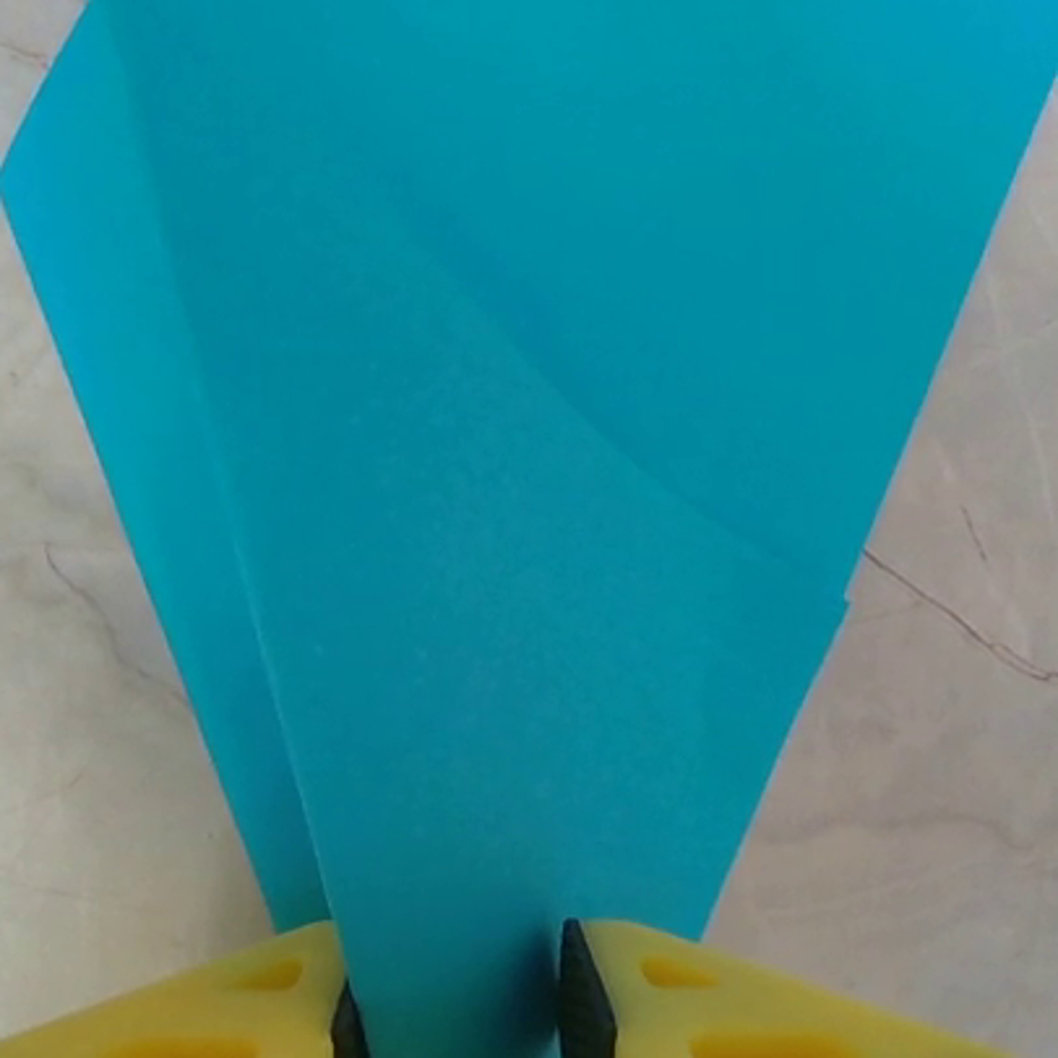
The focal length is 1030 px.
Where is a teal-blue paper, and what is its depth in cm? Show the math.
Position in the image: (501, 303)
Edges: (42, 298), (839, 614)
Span in pixels = sqrt((839 - 42)**2 + (614 - 298)**2) = 857 px
Physical span ~ 8.7 cm
Distance = focal length * physical span / span in pixels = 1030 * 8.7 / 857 = 10.5 cm
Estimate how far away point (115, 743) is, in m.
0.097
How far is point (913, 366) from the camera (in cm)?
11.4
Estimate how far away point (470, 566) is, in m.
0.092
